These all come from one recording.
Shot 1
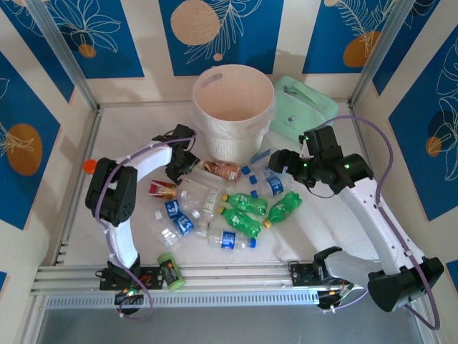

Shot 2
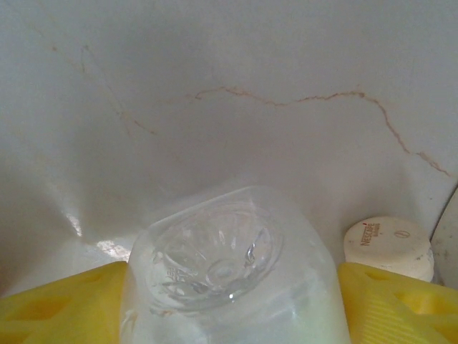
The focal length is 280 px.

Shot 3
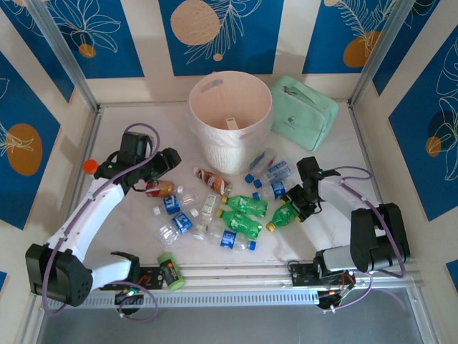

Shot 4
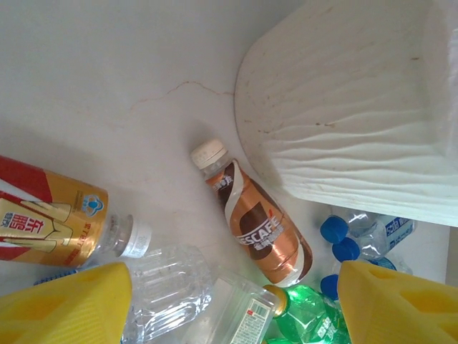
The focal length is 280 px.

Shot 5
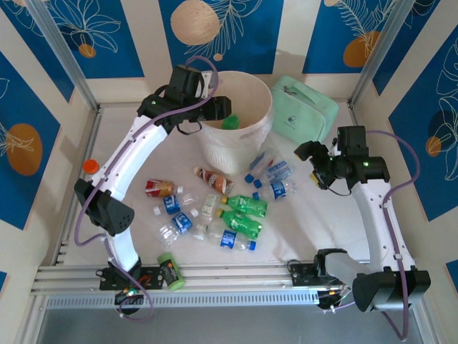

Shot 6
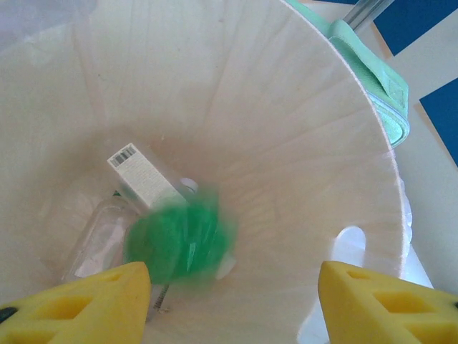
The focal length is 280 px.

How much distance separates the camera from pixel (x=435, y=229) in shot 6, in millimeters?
620

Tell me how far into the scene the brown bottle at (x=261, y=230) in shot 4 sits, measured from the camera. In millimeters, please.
267

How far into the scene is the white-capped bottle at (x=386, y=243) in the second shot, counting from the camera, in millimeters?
108

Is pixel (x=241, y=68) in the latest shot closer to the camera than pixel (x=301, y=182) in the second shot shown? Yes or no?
no

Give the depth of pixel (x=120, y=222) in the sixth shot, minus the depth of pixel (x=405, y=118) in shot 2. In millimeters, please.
221

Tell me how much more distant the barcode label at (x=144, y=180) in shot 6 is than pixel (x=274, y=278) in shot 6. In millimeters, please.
47

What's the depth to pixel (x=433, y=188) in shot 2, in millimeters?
132

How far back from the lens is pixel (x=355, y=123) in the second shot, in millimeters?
110

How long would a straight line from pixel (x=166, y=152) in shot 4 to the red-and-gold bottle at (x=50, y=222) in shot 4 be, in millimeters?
120

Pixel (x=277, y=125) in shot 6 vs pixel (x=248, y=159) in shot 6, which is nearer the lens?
pixel (x=277, y=125) in shot 6

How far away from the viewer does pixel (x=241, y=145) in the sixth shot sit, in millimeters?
317

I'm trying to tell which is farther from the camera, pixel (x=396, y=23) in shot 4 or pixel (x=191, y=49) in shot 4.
pixel (x=191, y=49) in shot 4

